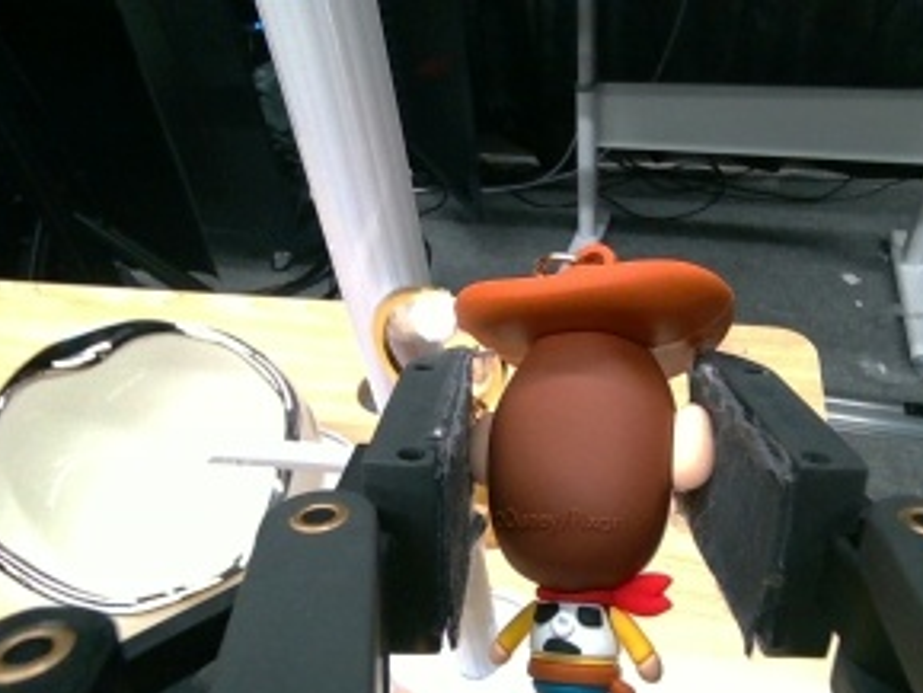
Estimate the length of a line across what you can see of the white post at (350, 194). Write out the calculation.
Actual span ≈ 1.9 cm
Opposite edges: (314, 205), (409, 178)
Apparent span = √((409 - 314)² + (205 - 178)²) = 99 px
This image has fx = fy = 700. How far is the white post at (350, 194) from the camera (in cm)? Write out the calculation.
Distance from the camera = focal length · actual span / apparent span = 700 · 1.9 / 99 = 13.4 cm
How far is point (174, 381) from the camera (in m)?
0.315
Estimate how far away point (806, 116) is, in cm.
141.8
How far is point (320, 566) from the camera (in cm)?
6.1
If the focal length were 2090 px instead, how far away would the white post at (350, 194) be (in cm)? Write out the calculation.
Distance from the camera = focal length · actual span / apparent span = 2090 · 1.9 / 99 = 40.1 cm
